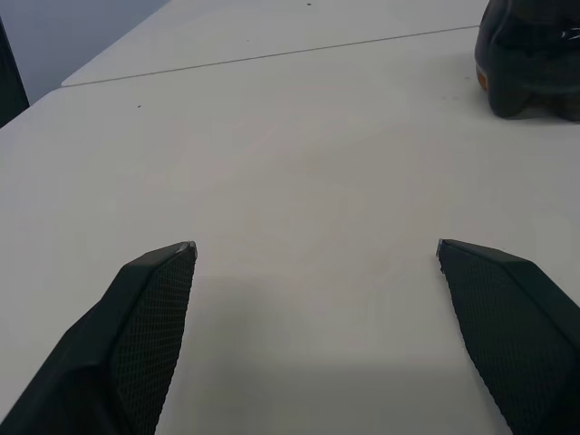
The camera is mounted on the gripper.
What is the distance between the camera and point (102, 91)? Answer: 283 mm
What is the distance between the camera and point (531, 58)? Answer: 145 mm
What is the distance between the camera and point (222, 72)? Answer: 267 mm
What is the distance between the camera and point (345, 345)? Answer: 99 mm
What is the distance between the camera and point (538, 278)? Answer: 69 mm
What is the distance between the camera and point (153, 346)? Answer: 71 mm
